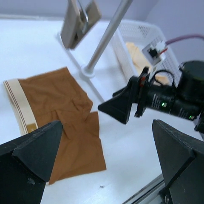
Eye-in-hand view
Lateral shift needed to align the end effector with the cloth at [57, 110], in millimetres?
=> 166 mm to the left.
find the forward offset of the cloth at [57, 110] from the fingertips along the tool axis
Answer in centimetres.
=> 22.5 cm.
